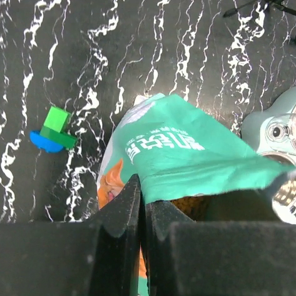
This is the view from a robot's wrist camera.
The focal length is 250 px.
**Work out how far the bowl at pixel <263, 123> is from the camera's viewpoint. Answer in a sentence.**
The bowl at pixel <263, 123> has a depth from the camera of 45.7 centimetres.

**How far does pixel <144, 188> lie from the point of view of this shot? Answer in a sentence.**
The range from the camera to pixel <144, 188> is 11.4 centimetres.

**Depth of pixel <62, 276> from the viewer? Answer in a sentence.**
The depth of pixel <62, 276> is 2.9 centimetres.

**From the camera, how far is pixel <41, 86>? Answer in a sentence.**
The camera sees pixel <41, 86> at a depth of 46.3 centimetres.

